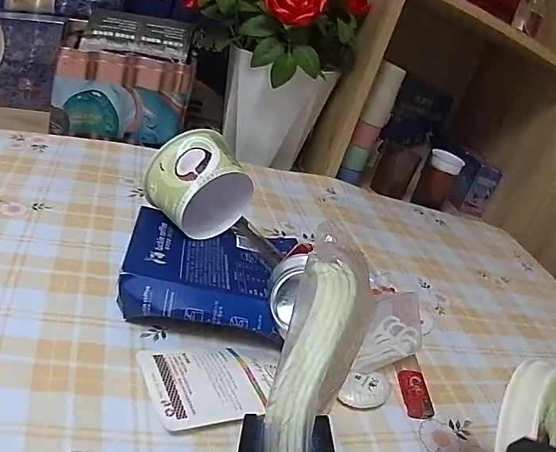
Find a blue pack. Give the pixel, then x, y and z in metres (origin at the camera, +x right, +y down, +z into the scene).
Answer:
(199, 275), at (-0.059, 0.037, 0.367)

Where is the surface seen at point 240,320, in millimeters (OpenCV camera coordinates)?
(-27, 68, 348)

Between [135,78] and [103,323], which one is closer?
[103,323]

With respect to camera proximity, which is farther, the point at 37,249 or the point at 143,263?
the point at 37,249

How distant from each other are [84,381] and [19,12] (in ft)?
2.332

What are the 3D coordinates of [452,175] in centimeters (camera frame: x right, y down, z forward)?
(31.9, -9.9, 86.5)

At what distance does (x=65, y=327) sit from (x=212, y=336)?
114mm

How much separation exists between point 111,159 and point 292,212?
0.244 metres

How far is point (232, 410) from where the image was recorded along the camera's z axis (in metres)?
0.306

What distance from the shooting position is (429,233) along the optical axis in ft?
2.420

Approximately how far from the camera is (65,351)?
1.016 ft

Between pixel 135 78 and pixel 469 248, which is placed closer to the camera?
pixel 135 78

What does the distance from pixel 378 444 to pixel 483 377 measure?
17.7 centimetres

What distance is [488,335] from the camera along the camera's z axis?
51.9cm

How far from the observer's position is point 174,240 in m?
0.404

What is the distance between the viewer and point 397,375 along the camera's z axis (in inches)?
15.70

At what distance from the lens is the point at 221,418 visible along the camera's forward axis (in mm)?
300

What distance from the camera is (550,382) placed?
0.202 m
